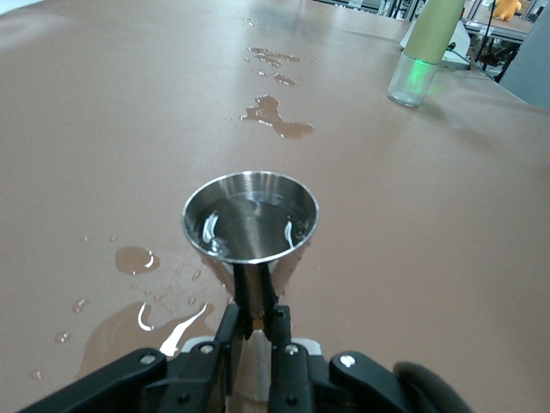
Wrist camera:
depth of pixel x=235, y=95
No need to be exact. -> 541 millimetres
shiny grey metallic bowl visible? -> yes
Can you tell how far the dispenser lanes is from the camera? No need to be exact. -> I don't see the dispenser lanes anywhere in the frame.
